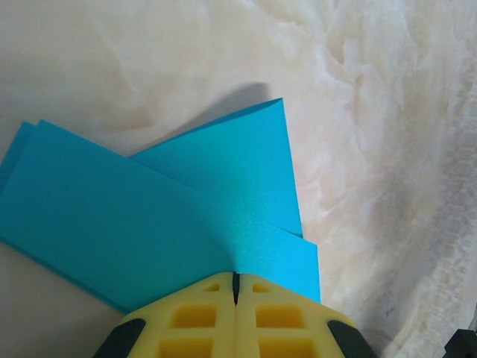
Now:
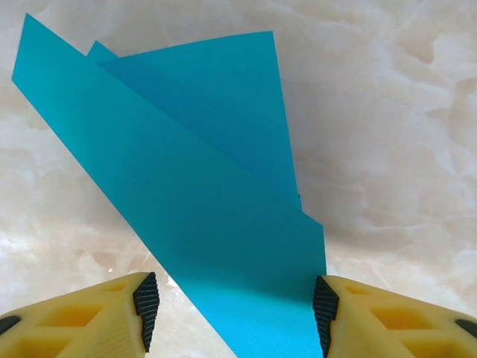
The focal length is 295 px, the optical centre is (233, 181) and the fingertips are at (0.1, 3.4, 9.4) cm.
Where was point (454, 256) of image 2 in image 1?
[361, 210]
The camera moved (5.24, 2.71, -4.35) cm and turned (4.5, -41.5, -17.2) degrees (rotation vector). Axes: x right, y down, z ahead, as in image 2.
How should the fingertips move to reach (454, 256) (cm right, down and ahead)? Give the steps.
In image 1: (361, 210)
Lens distortion: small
Without the rotation = (361, 210) rotated by (-4.5, 41.5, 17.2) degrees = (817, 418)
Shift in x = 817 - 454 = 363 px
Pixels from centre = 817 - 233 = 584 px
Depth = (focal length × move right - pixels from centre × move ahead) / shift = (295 × 5.24 - 584 × (-4.35)) / 363 = (1545.8 - (-2540.4)) / 363 = 4086.2 / 363 = 11.3 cm
Right of the camera = (x - centre x) × depth / focal length = (454 - 233) × 11.3 / 295 = 8.5 cm
Down from the camera = (y - centre y) × depth / focal length = (256 - 181) × 11.3 / 295 = 2.9 cm
From the fingertips = (right, down, depth) - fingertips = (8.5, 2.9, 11.3) - (0.1, 3.4, 9.4) = (8.4, -0.5, 1.9) cm
Between the fingers? no
